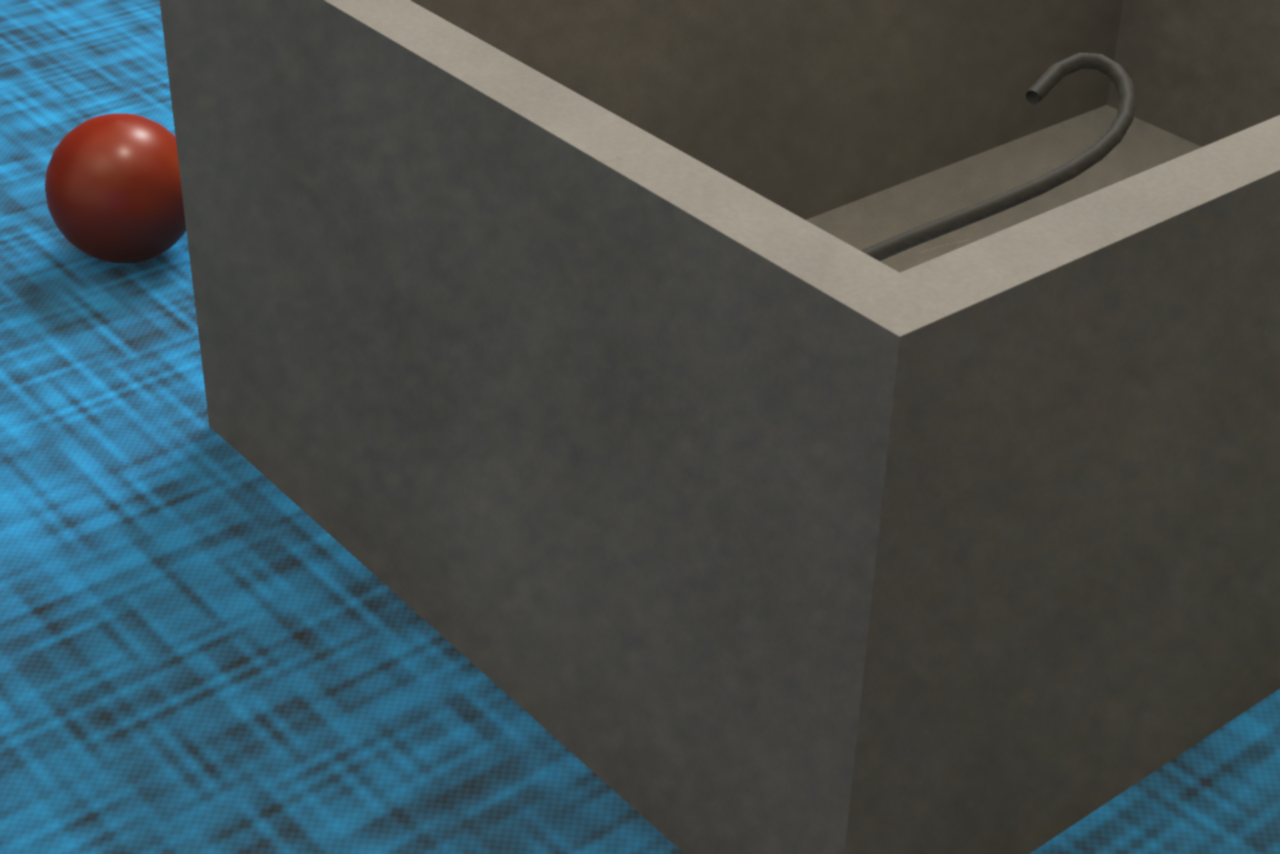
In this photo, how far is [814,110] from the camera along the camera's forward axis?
0.513 m

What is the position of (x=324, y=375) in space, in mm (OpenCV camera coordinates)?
(-61, -10, 393)

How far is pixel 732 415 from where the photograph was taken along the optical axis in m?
0.290

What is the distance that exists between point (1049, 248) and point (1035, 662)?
0.074m

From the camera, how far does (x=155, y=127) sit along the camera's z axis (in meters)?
0.497

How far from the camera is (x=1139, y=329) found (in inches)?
11.47

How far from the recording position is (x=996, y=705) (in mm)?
315

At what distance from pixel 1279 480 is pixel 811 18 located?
0.200 m

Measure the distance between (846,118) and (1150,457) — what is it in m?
0.229

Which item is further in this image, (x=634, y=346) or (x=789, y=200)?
(x=789, y=200)

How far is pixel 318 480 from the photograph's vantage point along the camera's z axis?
0.413m

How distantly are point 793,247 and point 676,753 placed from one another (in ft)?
0.329

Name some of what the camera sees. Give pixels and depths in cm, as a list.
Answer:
- ball [117,188]: 48.5 cm

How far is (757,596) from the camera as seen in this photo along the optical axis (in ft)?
0.985

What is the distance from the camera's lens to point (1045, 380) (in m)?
0.281

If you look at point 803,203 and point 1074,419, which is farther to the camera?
point 803,203

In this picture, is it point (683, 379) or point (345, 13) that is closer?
point (683, 379)

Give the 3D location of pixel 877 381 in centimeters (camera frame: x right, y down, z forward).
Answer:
(3.1, -0.6, 26.1)
